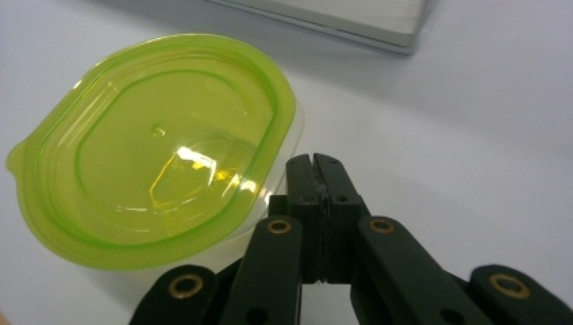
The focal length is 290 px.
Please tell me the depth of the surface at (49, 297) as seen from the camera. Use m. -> 0.153 metres or so.
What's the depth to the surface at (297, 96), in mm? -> Its depth is about 192 millimetres.
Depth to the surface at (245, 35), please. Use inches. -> Close to 9.0 inches.
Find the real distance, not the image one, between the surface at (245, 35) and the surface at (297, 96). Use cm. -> Somewhere around 7.7 centimetres.
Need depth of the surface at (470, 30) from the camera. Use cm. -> It's 19.7 centimetres away.
